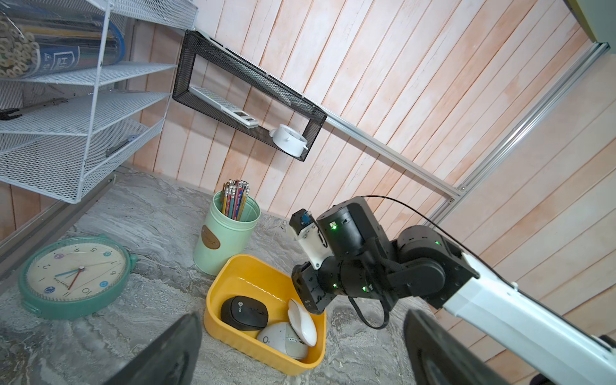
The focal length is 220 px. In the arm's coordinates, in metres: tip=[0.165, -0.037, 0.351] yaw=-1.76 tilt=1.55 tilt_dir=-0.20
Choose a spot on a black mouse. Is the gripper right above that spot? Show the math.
Black mouse: pixel (242, 312)
Going straight down, the gripper lands: below the image
Gap right in the image ≈ 0.030 m
Gap up in the image ≈ 0.209 m
Image right, in the arm's axes = (cos(yaw), sin(yaw)) = (cos(-1.76), sin(-1.76)) = (-0.188, -0.982)
Image up, in the arm's axes = (-sin(yaw), cos(yaw)) = (0.982, -0.188)
Move = gap right · image right + gap up · image up = 0.030 · (-0.188, -0.982) + 0.209 · (0.982, -0.188) = (0.200, -0.069) m
Goal = tip + move = (0.165, -0.037) + (0.200, -0.069) = (0.365, -0.106) m
Length of the move = √(0.200² + (-0.069)²) = 0.212 m
Lined up (within 0.02 m)? 0.212 ≥ 0.02, so no
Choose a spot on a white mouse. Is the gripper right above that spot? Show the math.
White mouse: pixel (300, 318)
Going straight down, the gripper lands: below the image
Gap right in the image ≈ 0.140 m
Gap up in the image ≈ 0.213 m
Image right, in the arm's axes = (cos(yaw), sin(yaw)) = (cos(-1.76), sin(-1.76)) = (-0.188, -0.982)
Image up, in the arm's axes = (-sin(yaw), cos(yaw)) = (0.982, -0.188)
Move = gap right · image right + gap up · image up = 0.140 · (-0.188, -0.982) + 0.213 · (0.982, -0.188) = (0.183, -0.178) m
Goal = tip + move = (0.165, -0.037) + (0.183, -0.178) = (0.348, -0.215) m
Length of the move = √(0.183² + (-0.178)²) = 0.255 m
Lined up (within 0.02 m)? 0.255 ≥ 0.02, so no
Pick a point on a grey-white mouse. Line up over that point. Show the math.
Grey-white mouse: pixel (279, 336)
Going straight down, the gripper lands: below the image
Gap right in the image ≈ 0.107 m
Gap up in the image ≈ 0.183 m
Image right, in the arm's axes = (cos(yaw), sin(yaw)) = (cos(-1.76), sin(-1.76)) = (-0.188, -0.982)
Image up, in the arm's axes = (-sin(yaw), cos(yaw)) = (0.982, -0.188)
Move = gap right · image right + gap up · image up = 0.107 · (-0.188, -0.982) + 0.183 · (0.982, -0.188) = (0.160, -0.139) m
Goal = tip + move = (0.165, -0.037) + (0.160, -0.139) = (0.325, -0.176) m
Length of the move = √(0.160² + (-0.139)²) = 0.212 m
Lined up already (within 0.02 m)? 0.212 ≥ 0.02, so no
